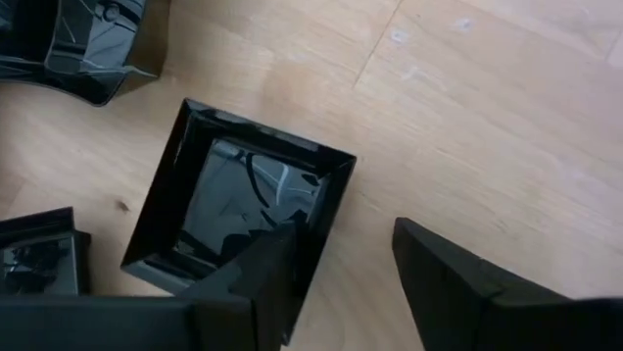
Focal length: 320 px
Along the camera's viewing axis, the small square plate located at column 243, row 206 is 0.113 m out.
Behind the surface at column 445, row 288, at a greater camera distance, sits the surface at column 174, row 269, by 0.037 m.
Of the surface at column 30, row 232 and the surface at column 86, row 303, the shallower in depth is the surface at column 86, row 303.
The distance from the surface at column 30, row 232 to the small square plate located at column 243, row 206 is 0.084 m.
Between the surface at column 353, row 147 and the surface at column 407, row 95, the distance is 0.027 m.
